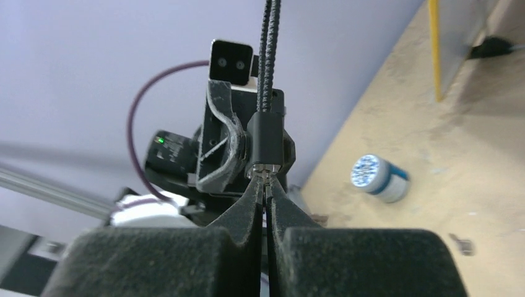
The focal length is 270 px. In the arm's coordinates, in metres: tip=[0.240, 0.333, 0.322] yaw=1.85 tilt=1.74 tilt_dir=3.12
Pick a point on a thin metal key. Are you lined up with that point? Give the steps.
Thin metal key: pixel (465, 244)
Spot straight below the gripper: (264, 180)
Gap right in the picture ≈ -0.025 m, ignoring height (the point only appears right of the landing spot because of the viewpoint)
Gap up in the picture ≈ 0.101 m, ignoring height (the point only appears below the landing spot because of the viewpoint)
Picture right, in the arm's axes = (cos(yaw), sin(yaw)) = (cos(1.85), sin(1.85)) = (-0.276, 0.961)
Picture up, in the arm's axes = (-sin(yaw), cos(yaw)) = (-0.961, -0.276)
Move = gap right × picture right + gap up × picture up = -0.025 × (-0.276, 0.961) + 0.101 × (-0.961, -0.276) = (-0.090, -0.052) m
Goal = tip + move = (0.240, 0.333) + (-0.090, -0.052) = (0.150, 0.281) m
Distance to move = √((-0.090)² + (-0.052)²) = 0.104 m
Lined up (within 0.02 m)? 0.104 ≥ 0.02, so no
